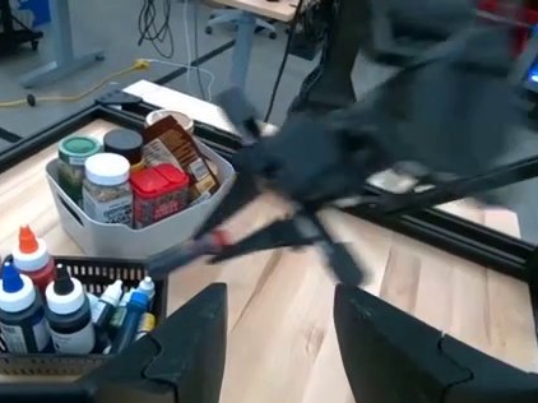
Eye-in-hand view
The blue cap at column 10, row 278 is to the right of the end effector, true?
A. No
B. Yes
A
Do you need to move left to be aligned with the basket at column 96, row 272?
A. Yes
B. No
A
how far forward must the claw go to be level with the blue cap at column 10, row 278
A. 10.2 inches
B. 7.3 inches
B
Teleop check — nudging the hand 5.6 inches forward, would it still be short of the basket at column 96, row 272?
A. Yes
B. No
A
